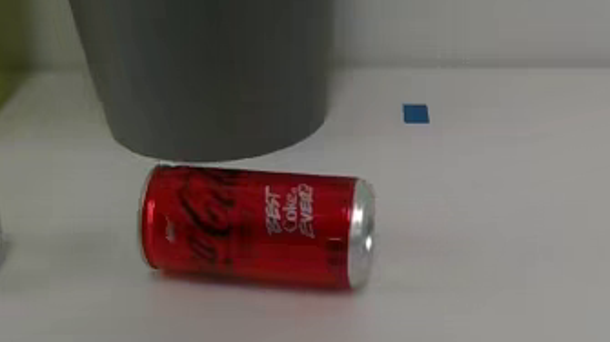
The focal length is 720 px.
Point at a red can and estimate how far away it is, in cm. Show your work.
Position in the image: (184, 221)
Endpoints: (253, 281), (260, 172)
Size in the image = sqrt((260 - 253)^2 + (281 - 172)^2) = 109 px
True size ≈ 5.2 cm
Depth = focal length * true size / size in the image = 720 * 5.2 / 109 = 34.3 cm
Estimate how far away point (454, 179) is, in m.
0.454
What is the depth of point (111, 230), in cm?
39.5
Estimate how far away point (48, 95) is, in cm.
56.5
